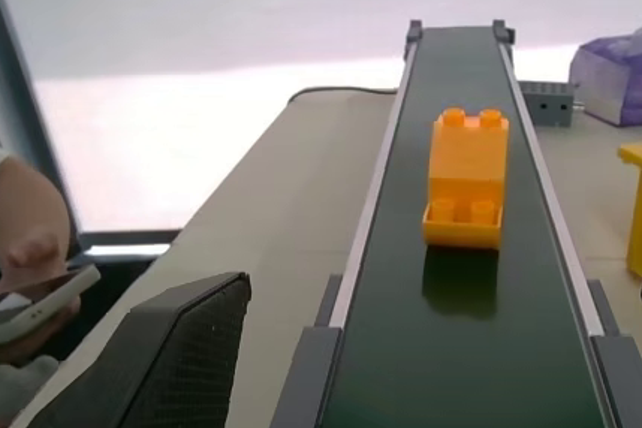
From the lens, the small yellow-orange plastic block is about 19.6cm away.
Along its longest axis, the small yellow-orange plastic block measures 4.5cm.
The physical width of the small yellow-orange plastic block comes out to 2.5cm.
